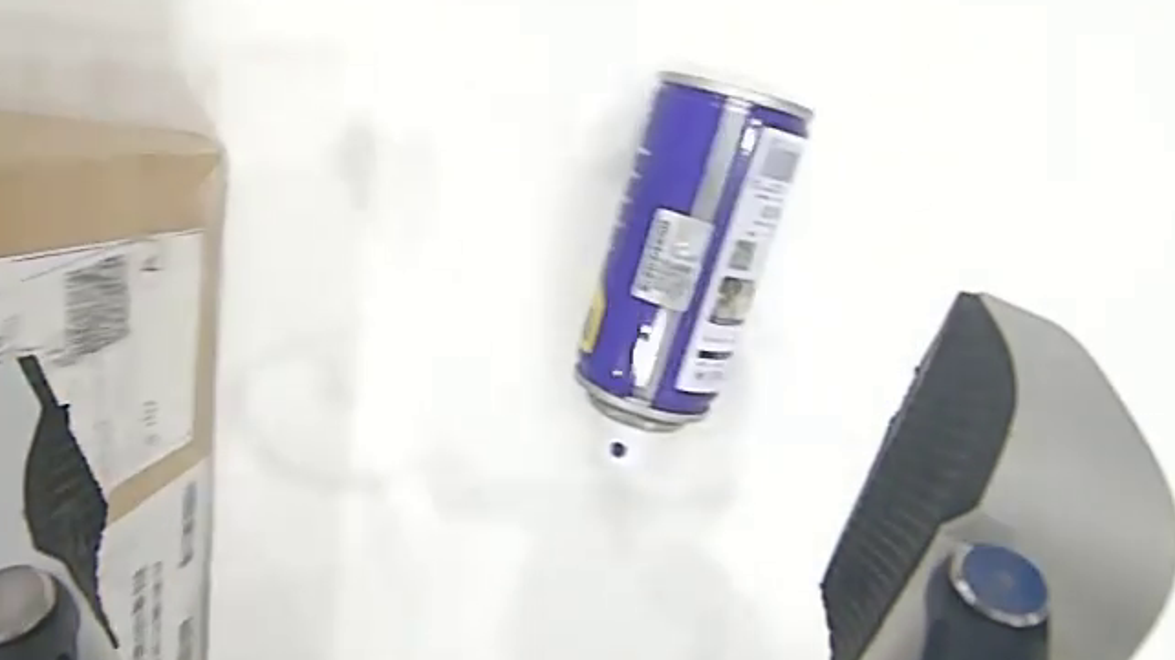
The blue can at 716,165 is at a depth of 9.2 in.
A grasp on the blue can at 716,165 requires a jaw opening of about 1.7 in.
